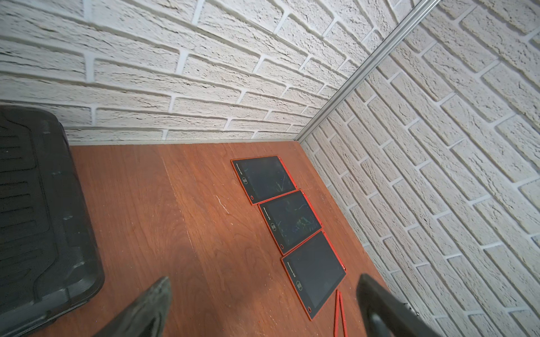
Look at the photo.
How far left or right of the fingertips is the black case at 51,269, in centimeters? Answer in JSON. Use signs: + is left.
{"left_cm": 24.0}
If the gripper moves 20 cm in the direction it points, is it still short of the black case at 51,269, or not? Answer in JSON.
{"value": false}
